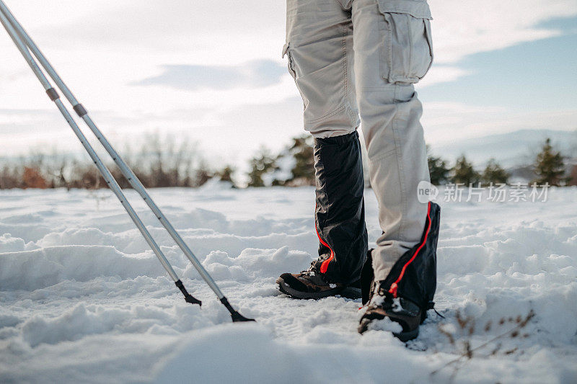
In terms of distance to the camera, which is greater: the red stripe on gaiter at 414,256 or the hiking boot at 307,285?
The hiking boot.
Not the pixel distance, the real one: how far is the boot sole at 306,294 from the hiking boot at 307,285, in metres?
Roughly 0.03 m.
